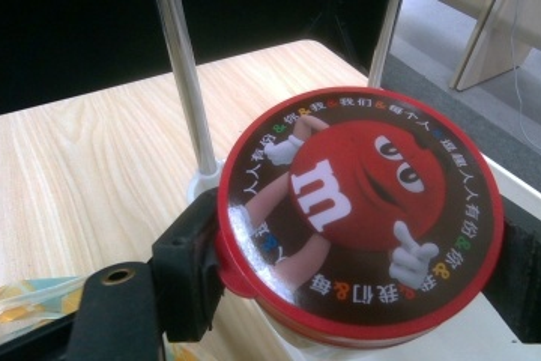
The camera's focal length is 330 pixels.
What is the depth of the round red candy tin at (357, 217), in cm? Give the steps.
Physical size ≈ 6.5 cm
Opposite edges: (219, 209), (501, 226)
Apparent size = √((501 − 219)² + (226 − 209)²) = 283 px
Depth = focal length × physical size / apparent size = 330 × 6.5 / 283 = 7.6 cm
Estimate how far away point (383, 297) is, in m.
0.066
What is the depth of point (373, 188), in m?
0.078
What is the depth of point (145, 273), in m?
0.063
